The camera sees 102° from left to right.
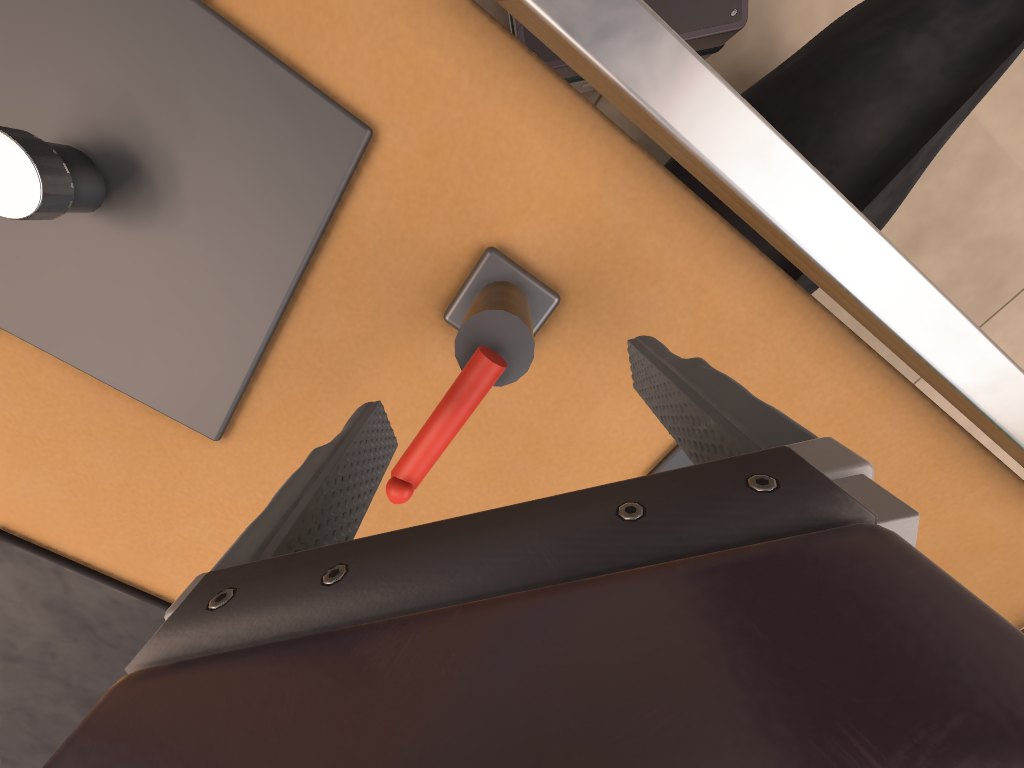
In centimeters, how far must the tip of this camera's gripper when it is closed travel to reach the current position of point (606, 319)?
17.8

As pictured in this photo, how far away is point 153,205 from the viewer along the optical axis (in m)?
0.299

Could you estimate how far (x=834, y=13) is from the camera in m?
0.890

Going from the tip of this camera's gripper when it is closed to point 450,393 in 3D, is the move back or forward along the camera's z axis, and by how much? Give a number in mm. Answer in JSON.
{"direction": "forward", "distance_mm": 30}

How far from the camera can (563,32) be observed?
238 millimetres

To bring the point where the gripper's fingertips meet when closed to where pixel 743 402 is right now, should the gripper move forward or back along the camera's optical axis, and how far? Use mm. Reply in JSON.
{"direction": "back", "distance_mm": 78}

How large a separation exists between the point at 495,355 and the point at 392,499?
0.099 m

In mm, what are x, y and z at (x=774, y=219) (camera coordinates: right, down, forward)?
(173, -109, 273)

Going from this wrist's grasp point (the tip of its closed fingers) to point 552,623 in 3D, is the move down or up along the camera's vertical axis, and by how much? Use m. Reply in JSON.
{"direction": "down", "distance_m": 0.025}

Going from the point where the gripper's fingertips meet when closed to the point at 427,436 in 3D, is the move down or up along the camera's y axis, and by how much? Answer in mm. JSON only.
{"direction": "down", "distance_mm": 24}

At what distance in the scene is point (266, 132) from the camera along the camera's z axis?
281 millimetres

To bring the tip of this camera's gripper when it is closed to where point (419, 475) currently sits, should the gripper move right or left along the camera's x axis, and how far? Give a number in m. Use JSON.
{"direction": "left", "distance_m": 0.050}

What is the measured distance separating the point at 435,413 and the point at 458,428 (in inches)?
0.58

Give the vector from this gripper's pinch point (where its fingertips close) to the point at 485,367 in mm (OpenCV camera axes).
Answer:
(-11, -13, 20)

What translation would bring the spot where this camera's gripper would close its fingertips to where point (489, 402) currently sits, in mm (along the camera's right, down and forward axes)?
(-18, 12, 178)

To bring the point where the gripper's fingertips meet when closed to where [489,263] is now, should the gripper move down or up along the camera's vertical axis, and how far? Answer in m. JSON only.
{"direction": "up", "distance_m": 0.094}

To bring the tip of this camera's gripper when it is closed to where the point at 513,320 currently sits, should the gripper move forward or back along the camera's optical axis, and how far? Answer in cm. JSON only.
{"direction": "forward", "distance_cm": 3.2}

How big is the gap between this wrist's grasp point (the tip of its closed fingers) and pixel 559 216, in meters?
0.180

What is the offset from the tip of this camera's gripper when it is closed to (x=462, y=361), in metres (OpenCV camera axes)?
(-0.025, -0.017, 0.041)

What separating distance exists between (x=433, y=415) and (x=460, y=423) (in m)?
0.015
